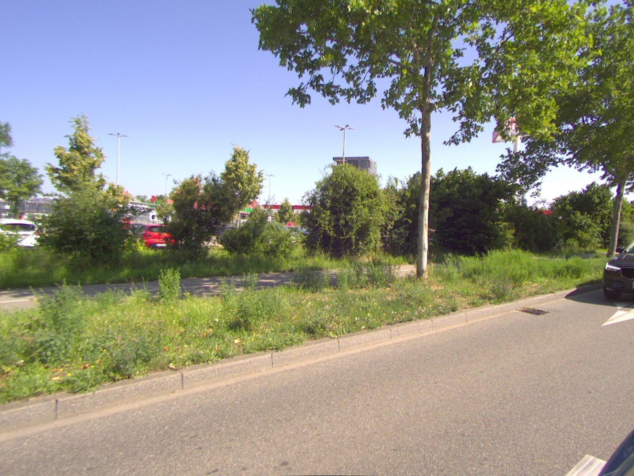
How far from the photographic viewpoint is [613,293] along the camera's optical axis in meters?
9.36

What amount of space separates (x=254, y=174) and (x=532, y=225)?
64.6 feet

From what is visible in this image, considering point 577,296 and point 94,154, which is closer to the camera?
point 577,296

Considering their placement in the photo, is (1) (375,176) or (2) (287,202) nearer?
(1) (375,176)

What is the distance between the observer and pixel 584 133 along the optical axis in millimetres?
16275

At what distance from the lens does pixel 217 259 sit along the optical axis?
53.0ft

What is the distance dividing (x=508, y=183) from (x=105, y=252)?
71.4 ft

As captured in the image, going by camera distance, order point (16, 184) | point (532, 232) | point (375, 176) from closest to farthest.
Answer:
point (375, 176), point (532, 232), point (16, 184)

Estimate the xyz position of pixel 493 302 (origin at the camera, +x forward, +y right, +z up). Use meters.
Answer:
(7.80, 3.55, -1.24)

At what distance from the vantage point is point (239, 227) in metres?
15.3

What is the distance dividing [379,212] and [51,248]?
11.2m

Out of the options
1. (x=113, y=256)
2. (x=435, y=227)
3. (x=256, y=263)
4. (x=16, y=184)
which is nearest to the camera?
(x=113, y=256)

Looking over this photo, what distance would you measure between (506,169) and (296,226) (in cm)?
1398

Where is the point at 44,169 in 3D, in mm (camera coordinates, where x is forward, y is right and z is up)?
(17816, -12008, 2902)

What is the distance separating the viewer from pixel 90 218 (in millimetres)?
12004

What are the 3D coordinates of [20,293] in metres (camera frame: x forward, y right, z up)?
(8.77, -6.42, -1.15)

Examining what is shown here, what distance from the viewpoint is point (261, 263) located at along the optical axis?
13828 millimetres

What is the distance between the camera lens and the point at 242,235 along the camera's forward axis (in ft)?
49.0

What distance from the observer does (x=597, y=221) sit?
119 ft

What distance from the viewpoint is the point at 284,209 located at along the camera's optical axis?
62.4 metres

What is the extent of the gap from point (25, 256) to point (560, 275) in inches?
605

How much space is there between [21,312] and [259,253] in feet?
31.4

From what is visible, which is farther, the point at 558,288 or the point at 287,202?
the point at 287,202
